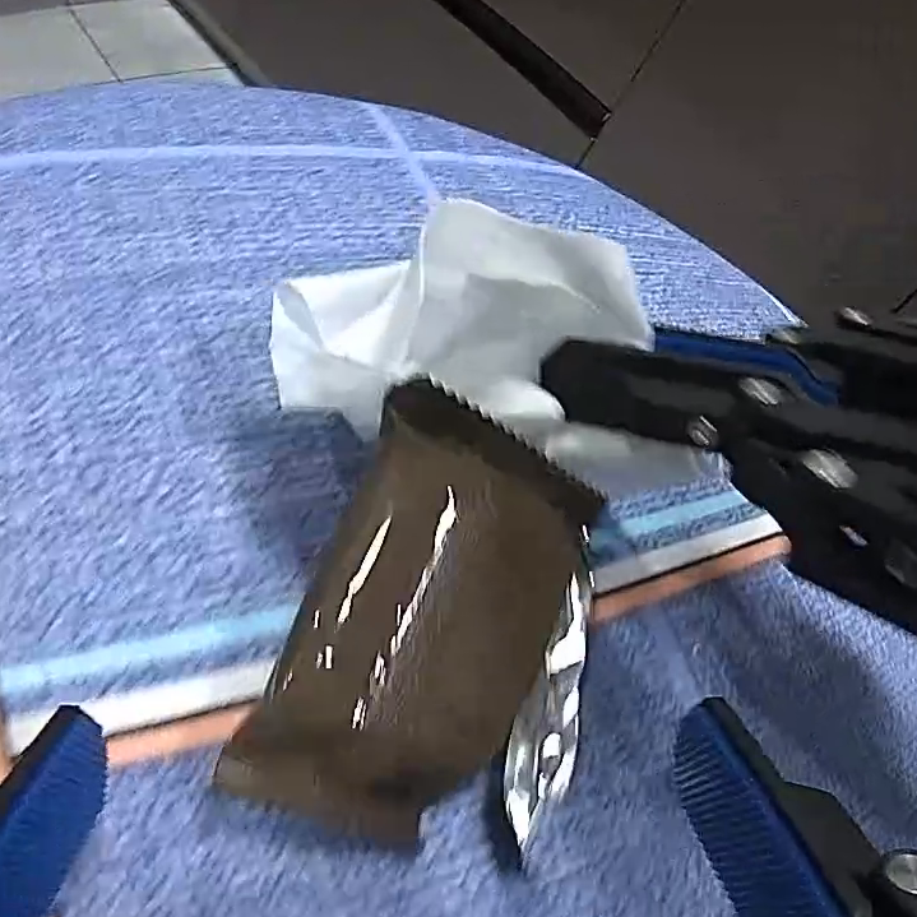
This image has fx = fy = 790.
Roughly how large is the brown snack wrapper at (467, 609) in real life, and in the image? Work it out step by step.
Real span ~ 7.9 cm
Edge pixels: (359, 845), (540, 452)
Span in pixels = sqrt((540 - 359)**2 + (845 - 452)**2) = 433 px
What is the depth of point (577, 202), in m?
0.281
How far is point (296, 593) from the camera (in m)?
0.166
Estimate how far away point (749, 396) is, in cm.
13.5
